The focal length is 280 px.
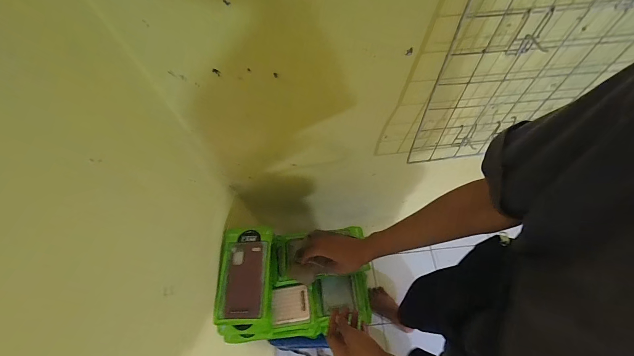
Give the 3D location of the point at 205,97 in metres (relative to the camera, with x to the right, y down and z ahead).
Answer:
(-0.195, -0.141, 0.492)

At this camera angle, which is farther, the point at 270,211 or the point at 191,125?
the point at 270,211

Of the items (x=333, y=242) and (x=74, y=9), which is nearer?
(x=74, y=9)

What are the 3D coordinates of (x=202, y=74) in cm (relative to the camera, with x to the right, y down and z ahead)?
(-18.4, -16.5, 45.0)

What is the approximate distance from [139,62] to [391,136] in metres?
0.508

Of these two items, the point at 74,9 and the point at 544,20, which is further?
the point at 544,20

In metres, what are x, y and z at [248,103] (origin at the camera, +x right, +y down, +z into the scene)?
(-0.125, -0.136, 0.517)

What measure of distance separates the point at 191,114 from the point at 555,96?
2.320 feet

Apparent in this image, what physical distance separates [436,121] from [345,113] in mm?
213

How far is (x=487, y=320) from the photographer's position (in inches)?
15.83

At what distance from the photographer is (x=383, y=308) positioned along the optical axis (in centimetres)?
130.4

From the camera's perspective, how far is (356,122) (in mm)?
597

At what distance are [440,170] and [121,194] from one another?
82.1 centimetres

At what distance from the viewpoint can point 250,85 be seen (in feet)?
1.568

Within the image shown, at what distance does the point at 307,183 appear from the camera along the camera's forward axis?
2.754 feet

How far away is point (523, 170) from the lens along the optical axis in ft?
1.084

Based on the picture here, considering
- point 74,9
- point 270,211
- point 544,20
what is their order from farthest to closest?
1. point 270,211
2. point 544,20
3. point 74,9

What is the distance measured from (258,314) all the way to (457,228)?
1.431ft

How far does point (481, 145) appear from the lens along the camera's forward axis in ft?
2.190

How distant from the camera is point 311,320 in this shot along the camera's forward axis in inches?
25.63

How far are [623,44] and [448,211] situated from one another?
381 mm

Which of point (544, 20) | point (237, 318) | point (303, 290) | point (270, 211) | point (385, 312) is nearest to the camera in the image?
point (544, 20)

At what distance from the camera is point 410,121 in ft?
2.011
